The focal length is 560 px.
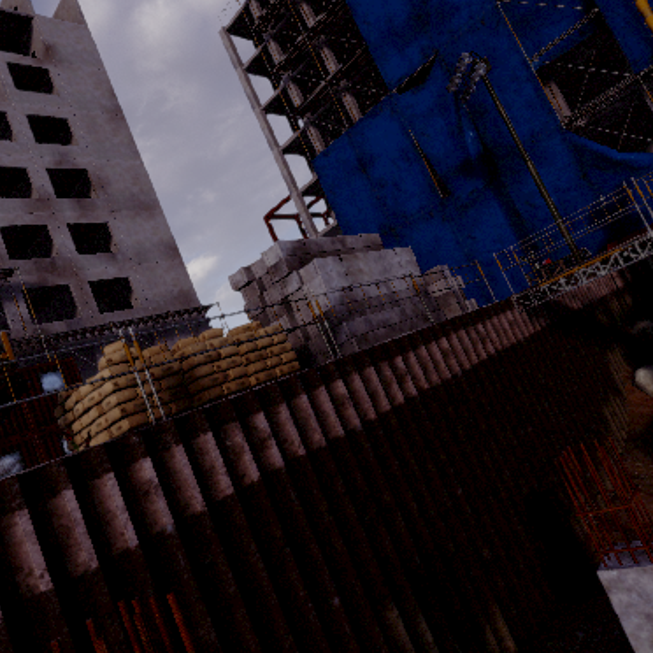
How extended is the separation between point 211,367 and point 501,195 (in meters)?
28.3

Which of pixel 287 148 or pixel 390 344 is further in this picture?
pixel 287 148

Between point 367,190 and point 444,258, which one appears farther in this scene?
point 367,190

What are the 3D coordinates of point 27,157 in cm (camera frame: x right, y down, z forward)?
(-1866, -1059, 3436)

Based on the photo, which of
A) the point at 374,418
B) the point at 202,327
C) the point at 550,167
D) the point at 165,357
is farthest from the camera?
the point at 202,327

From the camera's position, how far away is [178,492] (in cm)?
724

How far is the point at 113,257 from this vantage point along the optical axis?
1414 inches

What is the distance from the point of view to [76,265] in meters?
33.9

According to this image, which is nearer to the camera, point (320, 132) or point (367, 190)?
point (367, 190)

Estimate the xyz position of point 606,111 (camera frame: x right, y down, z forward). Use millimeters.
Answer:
(15438, -11904, 31086)

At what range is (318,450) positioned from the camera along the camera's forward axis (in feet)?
29.9

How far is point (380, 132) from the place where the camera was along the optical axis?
124ft

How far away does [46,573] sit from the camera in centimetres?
578

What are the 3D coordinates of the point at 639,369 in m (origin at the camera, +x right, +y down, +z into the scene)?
(11.06, 1.49, 20.13)

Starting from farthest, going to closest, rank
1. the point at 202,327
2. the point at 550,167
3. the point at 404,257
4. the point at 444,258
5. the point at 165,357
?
1. the point at 202,327
2. the point at 444,258
3. the point at 550,167
4. the point at 404,257
5. the point at 165,357

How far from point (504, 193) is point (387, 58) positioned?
12.1 meters

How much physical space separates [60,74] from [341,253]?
3495 cm

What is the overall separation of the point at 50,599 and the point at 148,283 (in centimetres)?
3309

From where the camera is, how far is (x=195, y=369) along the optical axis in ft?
30.2

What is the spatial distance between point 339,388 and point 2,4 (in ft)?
156

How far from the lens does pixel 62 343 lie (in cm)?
3149

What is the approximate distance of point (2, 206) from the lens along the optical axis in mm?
32061

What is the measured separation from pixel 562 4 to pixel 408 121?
1038 centimetres
